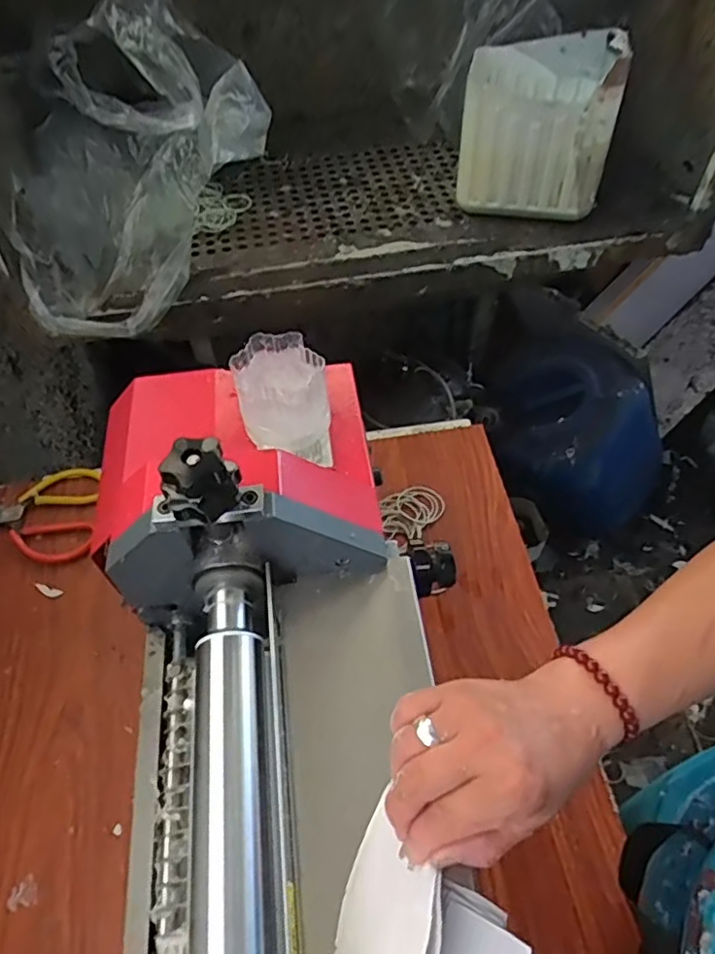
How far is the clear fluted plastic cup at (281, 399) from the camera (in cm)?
51.3
